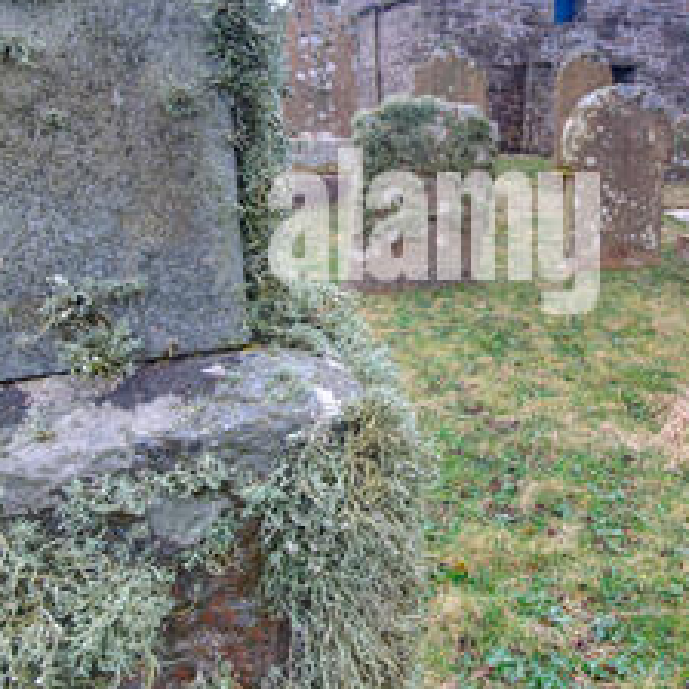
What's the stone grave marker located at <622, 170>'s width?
0.53 m
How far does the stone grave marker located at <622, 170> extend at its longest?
0.92 m
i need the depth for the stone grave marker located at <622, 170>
4.09 m
